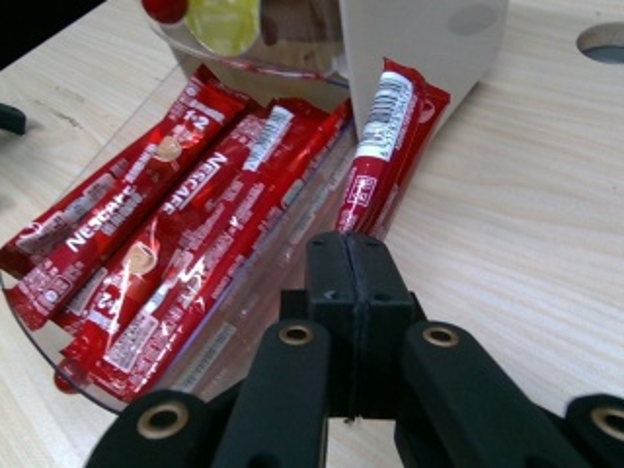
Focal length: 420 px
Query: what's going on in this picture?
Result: a black gripper is in front of some red nescafe stick packets, most of them in a clear tray on a light wooden table.
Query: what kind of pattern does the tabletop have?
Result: light wood grain
Query: How long would a straight line from the slim red foil stick packet seen at 381,147 to the surface at 390,34 be?
Result: 0.074 m.
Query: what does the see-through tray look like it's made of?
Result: clear plastic
